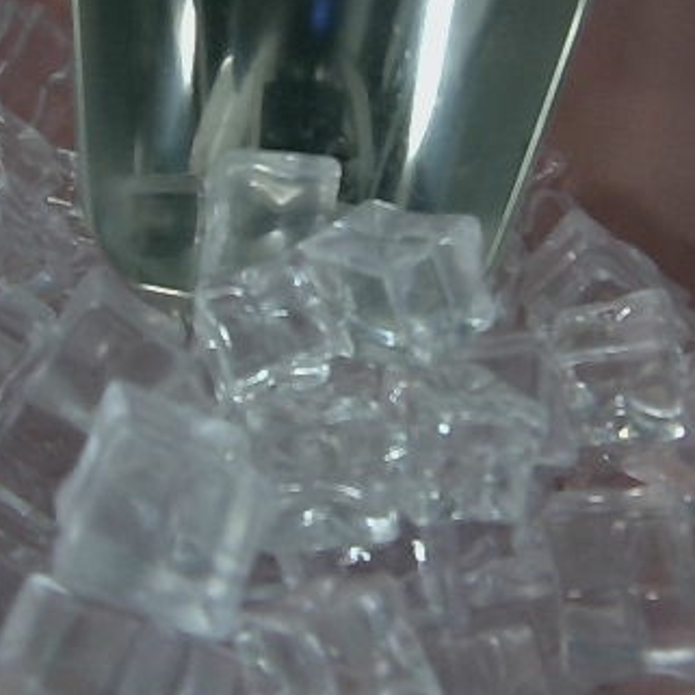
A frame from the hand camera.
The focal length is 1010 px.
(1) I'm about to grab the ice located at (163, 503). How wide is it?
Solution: 2.9 cm
